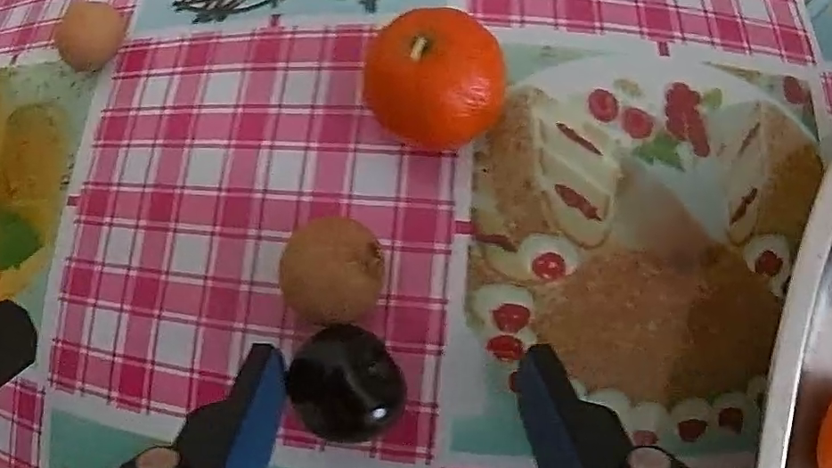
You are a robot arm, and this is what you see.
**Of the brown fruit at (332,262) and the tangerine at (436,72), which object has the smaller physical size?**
the brown fruit

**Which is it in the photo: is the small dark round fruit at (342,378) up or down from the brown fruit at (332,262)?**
down

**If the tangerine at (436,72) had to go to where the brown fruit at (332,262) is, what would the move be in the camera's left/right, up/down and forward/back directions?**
left: 2.4 centimetres, down: 4.5 centimetres and back: 0.1 centimetres

